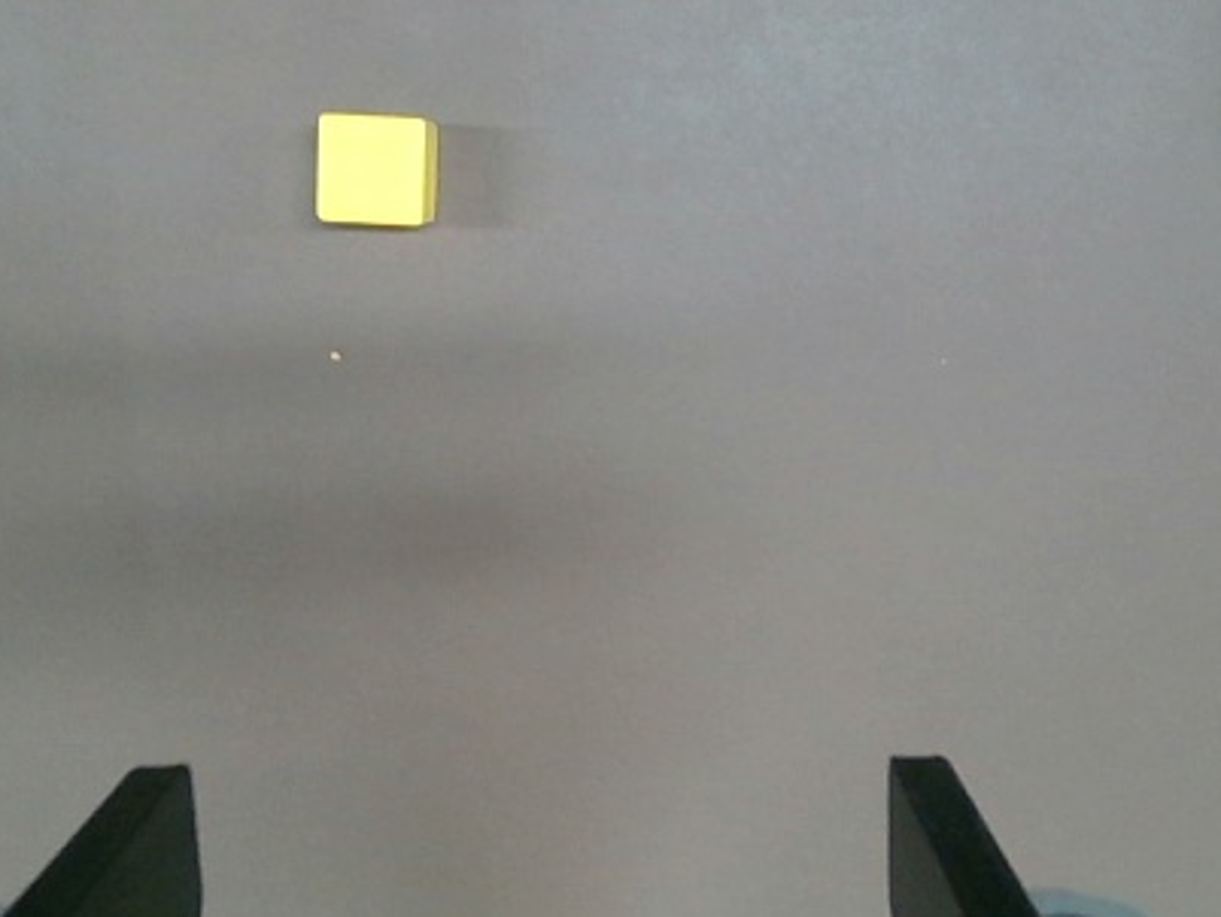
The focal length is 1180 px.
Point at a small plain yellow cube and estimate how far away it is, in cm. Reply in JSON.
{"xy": [375, 159], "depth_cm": 54.1}
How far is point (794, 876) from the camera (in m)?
0.64
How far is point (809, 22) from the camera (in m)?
0.57
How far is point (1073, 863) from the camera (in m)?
0.64
